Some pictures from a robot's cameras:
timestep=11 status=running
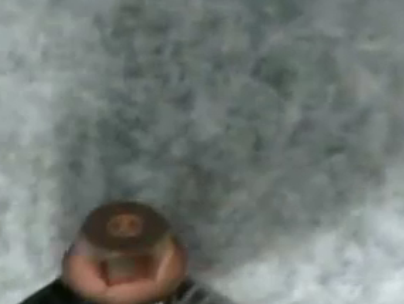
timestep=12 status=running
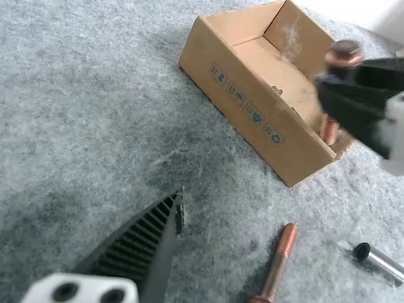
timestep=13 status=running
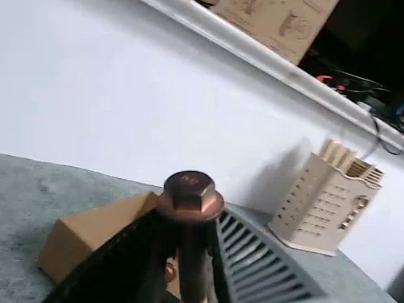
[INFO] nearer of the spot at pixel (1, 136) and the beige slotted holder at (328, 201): spot at pixel (1, 136)
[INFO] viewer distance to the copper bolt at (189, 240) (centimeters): 11.4
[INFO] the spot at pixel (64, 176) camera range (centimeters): 47.2
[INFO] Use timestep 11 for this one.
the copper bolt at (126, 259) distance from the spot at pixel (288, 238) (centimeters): 3.2
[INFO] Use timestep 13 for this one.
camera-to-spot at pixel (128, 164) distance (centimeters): 54.4
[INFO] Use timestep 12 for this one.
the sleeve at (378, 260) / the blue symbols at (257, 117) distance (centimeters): 14.1
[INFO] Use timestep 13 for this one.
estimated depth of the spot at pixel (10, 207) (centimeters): 36.5
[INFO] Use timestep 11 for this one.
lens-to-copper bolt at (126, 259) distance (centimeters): 10.3
